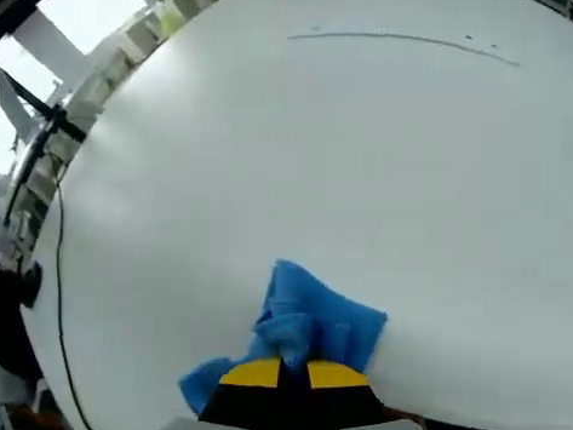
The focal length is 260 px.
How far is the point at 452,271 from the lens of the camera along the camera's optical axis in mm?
125

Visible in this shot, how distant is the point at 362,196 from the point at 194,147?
0.578 feet

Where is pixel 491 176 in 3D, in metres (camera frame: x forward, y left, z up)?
(0.139, -0.147, 0.033)

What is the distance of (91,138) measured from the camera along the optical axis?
429mm

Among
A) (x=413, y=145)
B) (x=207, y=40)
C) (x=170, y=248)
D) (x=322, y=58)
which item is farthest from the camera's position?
(x=207, y=40)

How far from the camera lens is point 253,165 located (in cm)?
20.6

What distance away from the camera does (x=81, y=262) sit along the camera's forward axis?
9.74 inches

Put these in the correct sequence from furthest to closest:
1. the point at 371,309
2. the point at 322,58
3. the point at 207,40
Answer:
the point at 207,40
the point at 322,58
the point at 371,309

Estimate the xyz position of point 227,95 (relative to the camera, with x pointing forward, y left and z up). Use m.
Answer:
(0.271, 0.068, 0.142)

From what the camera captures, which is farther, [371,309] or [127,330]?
[127,330]

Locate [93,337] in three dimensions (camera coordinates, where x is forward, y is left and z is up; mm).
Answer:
(190, 206, -123)

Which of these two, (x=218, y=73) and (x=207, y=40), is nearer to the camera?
(x=218, y=73)

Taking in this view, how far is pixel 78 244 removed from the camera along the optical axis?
0.881ft

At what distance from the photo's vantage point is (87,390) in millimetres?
164

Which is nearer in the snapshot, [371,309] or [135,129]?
[371,309]

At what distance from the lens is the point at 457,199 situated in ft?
0.465

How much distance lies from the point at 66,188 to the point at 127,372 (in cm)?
43.6

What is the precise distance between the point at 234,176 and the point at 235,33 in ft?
1.136

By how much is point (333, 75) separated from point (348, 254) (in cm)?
18.3

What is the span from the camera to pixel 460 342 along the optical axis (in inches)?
4.19

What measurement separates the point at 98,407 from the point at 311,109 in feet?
1.202

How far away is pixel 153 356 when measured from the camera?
0.160 metres

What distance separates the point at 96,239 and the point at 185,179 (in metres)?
0.153
